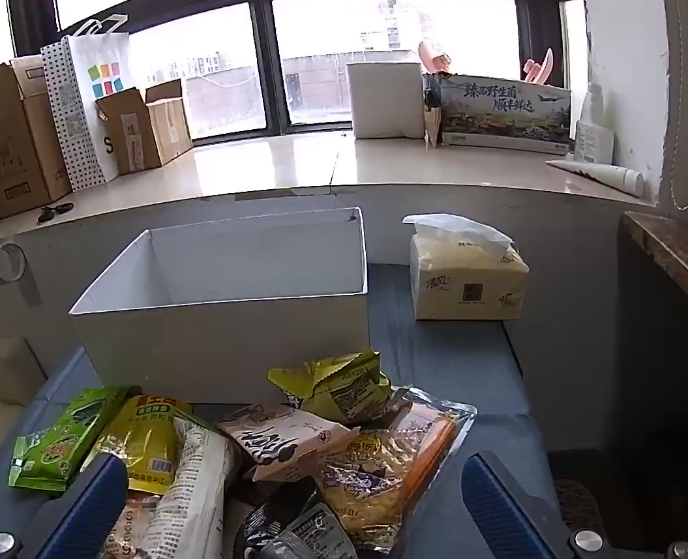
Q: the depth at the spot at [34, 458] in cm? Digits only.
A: 25.8
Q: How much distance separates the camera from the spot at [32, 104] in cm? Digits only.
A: 65.9
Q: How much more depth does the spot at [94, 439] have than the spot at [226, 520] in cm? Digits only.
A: 3.9
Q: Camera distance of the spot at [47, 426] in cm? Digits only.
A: 33.8
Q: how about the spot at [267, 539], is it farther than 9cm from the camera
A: Yes.
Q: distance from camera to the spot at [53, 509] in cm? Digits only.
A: 6.0
